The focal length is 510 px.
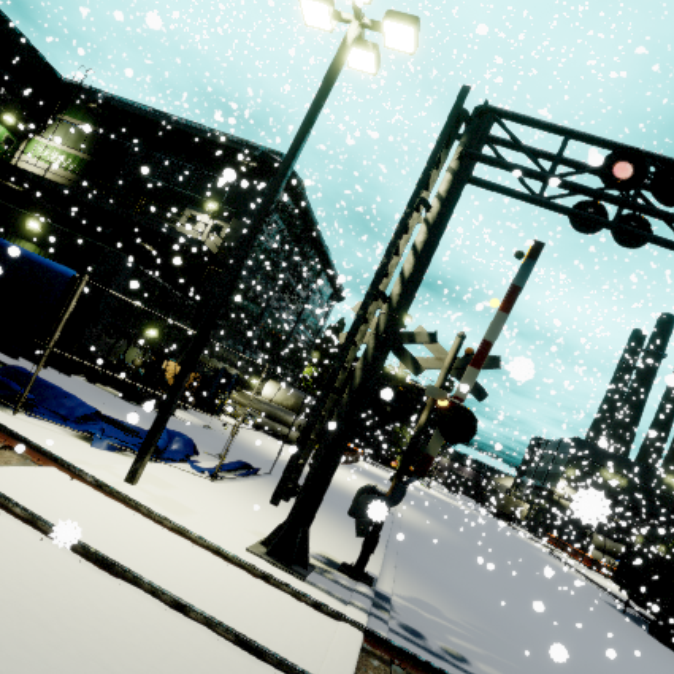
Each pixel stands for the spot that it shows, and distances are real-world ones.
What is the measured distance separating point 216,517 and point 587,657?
1083cm

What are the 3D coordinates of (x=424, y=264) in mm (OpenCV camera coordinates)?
(1536, -1282, 9115)

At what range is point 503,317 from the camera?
1022 cm

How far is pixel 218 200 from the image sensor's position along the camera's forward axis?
2937 centimetres

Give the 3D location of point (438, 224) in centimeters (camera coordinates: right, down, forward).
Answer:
(180, -200, 921)

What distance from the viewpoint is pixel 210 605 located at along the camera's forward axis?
5.63 m

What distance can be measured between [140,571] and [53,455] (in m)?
3.21

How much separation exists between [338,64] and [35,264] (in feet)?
24.3

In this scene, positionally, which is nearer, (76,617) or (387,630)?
(76,617)

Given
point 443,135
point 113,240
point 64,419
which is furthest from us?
point 113,240

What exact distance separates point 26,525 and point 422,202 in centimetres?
763

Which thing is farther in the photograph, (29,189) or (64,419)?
(29,189)

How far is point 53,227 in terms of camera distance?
20.8m

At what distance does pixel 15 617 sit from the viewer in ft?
12.7

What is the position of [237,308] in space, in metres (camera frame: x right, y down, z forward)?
(-6.29, -1.76, 31.78)

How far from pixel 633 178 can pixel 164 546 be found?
896 cm

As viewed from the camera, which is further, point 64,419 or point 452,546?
point 452,546

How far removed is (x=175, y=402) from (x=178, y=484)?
2.19m

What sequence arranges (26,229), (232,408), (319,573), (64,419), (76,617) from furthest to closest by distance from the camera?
(26,229)
(232,408)
(64,419)
(319,573)
(76,617)

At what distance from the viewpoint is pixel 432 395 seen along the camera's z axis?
9925 millimetres

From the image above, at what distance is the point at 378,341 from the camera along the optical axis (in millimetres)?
8854

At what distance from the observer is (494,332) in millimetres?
10182

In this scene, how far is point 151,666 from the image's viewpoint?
4048mm
